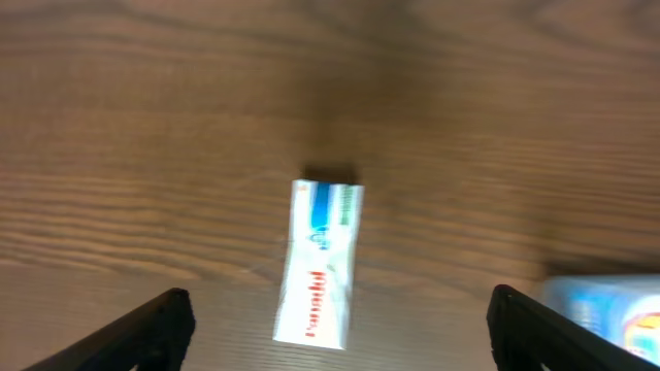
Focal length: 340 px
**Compare the depth of pixel (171,351) and pixel (147,65); which is closer to the camera?**
pixel (171,351)

**Please estimate how far pixel (377,18) lies from pixel (95,134). [cm] Just the number.**
27.6

**Give me the range from the camera to pixel (95,134). [cm] Just the number.**
29.9

**What is the distance between the camera and pixel (66,57)? [cm] Just the number.**
31.1

